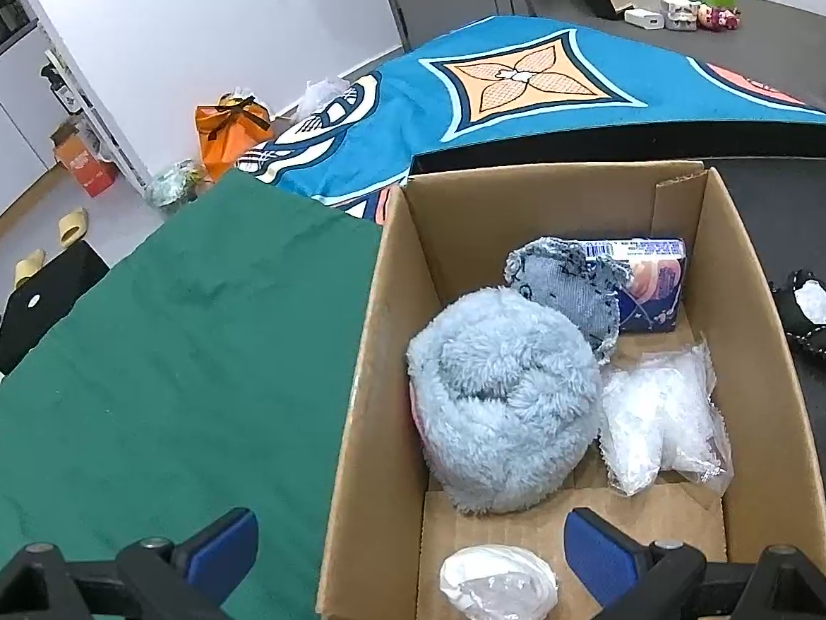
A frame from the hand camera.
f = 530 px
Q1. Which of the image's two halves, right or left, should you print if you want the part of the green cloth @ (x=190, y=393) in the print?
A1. left

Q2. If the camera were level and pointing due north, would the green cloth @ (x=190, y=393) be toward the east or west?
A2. west

